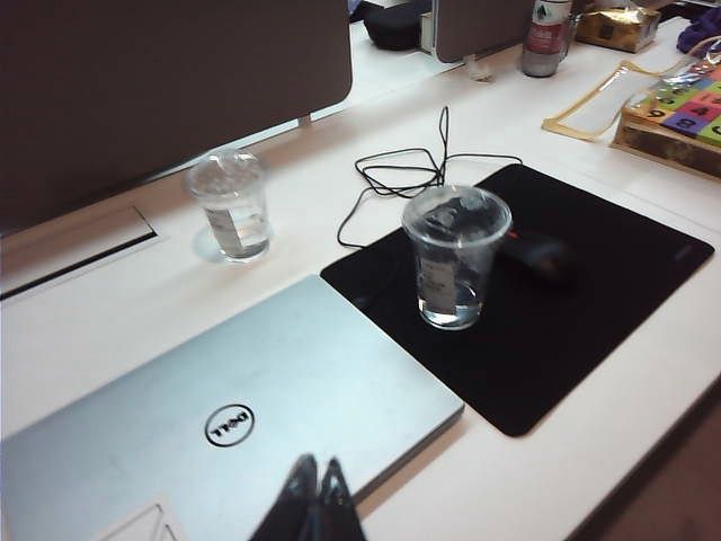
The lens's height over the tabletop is 16 in.
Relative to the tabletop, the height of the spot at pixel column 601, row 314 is 0 in.
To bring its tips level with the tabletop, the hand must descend 12 in.
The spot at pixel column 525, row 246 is 1 in above the tabletop.
